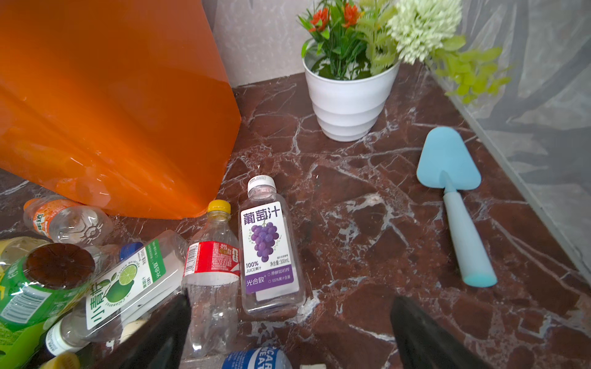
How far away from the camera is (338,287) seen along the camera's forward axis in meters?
0.242

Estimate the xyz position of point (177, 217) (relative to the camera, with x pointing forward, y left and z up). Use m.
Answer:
(0.325, 0.172, -0.046)

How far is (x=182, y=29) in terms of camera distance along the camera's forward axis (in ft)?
0.807

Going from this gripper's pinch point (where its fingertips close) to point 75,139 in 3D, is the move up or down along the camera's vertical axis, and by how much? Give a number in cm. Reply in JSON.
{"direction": "up", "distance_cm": 8.9}

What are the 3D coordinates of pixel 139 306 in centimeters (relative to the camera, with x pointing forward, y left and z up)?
(23.5, 16.8, -12.7)

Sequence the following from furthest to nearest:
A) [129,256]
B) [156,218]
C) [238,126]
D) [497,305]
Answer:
1. [238,126]
2. [156,218]
3. [129,256]
4. [497,305]

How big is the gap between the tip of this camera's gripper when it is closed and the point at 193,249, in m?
0.173

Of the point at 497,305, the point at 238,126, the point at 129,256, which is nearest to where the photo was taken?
the point at 497,305

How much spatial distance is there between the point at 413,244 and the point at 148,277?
31.7cm

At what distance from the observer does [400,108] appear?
1.204ft

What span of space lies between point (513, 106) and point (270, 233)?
0.406 meters

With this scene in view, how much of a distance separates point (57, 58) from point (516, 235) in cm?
44.7

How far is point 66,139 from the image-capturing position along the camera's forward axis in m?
0.183

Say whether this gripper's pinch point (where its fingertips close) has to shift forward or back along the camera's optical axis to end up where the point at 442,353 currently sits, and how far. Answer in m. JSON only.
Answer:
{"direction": "back", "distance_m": 0.032}

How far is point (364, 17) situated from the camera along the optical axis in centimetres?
22.3

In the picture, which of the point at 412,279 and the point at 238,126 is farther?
the point at 238,126

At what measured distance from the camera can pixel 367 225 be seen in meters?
0.272

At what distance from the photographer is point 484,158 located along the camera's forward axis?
291 mm

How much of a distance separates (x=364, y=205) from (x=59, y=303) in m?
0.351

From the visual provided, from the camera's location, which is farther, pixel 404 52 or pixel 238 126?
pixel 238 126

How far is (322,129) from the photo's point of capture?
0.364 m

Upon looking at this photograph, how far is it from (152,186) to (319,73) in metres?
0.272

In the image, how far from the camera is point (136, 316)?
0.774ft

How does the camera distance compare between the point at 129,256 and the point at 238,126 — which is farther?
the point at 238,126

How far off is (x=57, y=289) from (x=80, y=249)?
0.050m

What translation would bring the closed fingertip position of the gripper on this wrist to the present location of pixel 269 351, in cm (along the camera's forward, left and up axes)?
(9.2, 1.6, -8.8)

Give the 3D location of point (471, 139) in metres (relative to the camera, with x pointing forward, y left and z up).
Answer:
(0.310, -0.274, 0.066)
